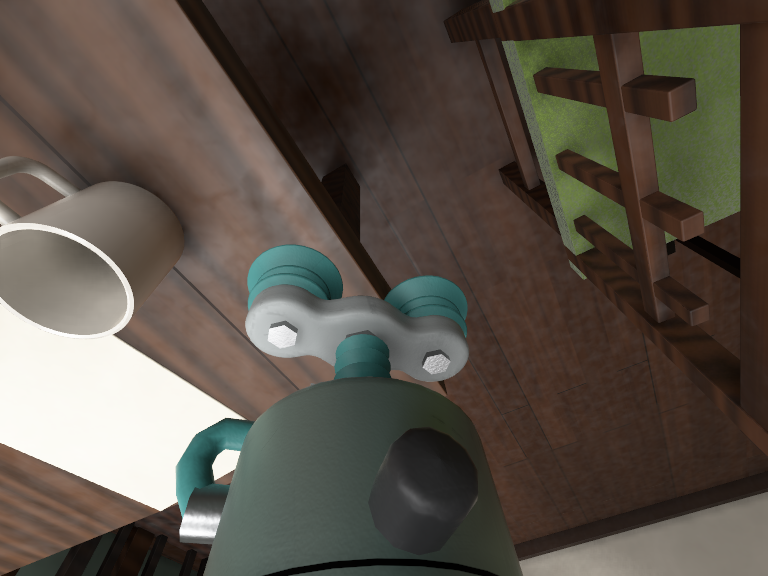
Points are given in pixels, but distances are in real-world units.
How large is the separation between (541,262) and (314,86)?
0.892 m

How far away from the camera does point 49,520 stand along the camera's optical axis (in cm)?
56.6

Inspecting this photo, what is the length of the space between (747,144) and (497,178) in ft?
2.959

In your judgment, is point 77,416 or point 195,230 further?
point 77,416

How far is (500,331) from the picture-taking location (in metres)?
1.410

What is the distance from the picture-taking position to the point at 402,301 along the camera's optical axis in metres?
0.130

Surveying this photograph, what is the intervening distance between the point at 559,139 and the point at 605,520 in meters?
2.651

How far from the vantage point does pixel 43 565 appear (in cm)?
174.8

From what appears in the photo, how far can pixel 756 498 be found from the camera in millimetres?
2052

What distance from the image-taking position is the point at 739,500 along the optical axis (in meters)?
2.079

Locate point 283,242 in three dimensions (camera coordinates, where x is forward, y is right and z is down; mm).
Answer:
(336, -92, -42)

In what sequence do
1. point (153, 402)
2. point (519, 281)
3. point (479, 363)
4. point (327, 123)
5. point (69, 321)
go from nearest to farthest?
1. point (69, 321)
2. point (153, 402)
3. point (327, 123)
4. point (519, 281)
5. point (479, 363)

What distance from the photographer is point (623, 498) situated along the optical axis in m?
2.163

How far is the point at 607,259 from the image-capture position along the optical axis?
23.93 inches

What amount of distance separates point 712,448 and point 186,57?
2701mm

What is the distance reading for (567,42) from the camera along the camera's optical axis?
476 millimetres

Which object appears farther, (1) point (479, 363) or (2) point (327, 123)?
(1) point (479, 363)

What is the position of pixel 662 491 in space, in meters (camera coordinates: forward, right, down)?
(2.144, 1.631, 1.192)

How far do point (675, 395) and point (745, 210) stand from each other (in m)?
1.875

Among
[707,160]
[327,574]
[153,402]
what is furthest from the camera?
[707,160]

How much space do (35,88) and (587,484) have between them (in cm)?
258.9

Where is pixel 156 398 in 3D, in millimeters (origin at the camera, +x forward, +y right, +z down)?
(431, -268, 130)

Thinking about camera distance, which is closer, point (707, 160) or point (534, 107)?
point (534, 107)
